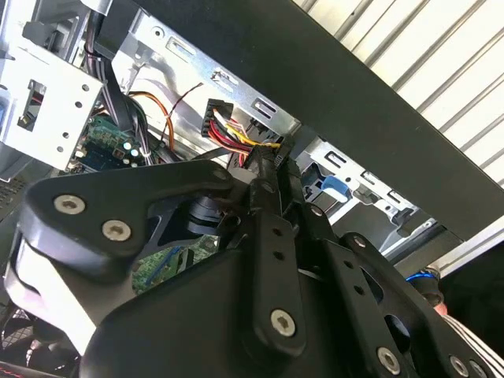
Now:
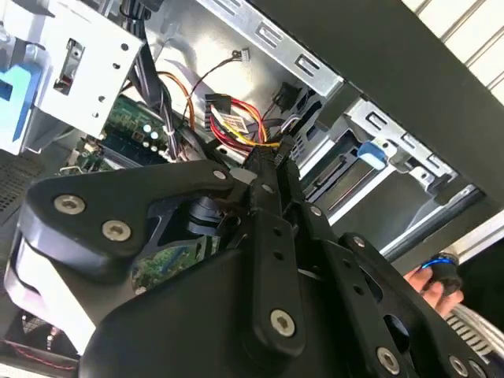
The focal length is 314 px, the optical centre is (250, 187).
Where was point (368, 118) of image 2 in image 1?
[328, 157]
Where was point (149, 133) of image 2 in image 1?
[129, 150]
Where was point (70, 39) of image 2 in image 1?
[31, 80]
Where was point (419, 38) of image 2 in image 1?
[371, 86]
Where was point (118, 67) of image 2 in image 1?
[80, 105]
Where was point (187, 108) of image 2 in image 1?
[167, 127]
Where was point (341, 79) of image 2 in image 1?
[298, 121]
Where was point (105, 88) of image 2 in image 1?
[69, 125]
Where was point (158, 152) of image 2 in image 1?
hidden
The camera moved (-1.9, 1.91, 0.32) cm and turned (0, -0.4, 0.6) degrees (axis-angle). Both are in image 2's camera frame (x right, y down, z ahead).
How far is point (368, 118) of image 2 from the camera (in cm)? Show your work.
Match in image 1: (328, 157)
Lens distortion: small
Without the rotation = (328, 157) rotated by (0, 0.4, -0.6) degrees = (330, 156)
Shift in x = 330 - 368 = -38 px
Pixels from centre = 330 - 250 = 80 px
Depth = (focal length · move right - pixels from centre · move ahead) / shift = (314 · (-1.9) - 80 · 0.32) / (-38) = (-596.6 - 25.6) / (-38) = -622.2 / (-38) = 16.4 cm
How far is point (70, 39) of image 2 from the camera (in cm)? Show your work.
Match in image 1: (31, 80)
Lens distortion: small
Without the rotation = (31, 80) rotated by (0, 0.4, -0.6) degrees = (33, 83)
Shift in y = 83 - 39 = 44 px
Pixels from centre = 83 - 187 = -104 px
Depth = (focal length · move down - pixels from centre · move ahead) / shift = (314 · 1.91 - (-104) · 0.32) / 44 = (599.74 - (-33.28)) / 44 = 633.02 / 44 = 14.4 cm
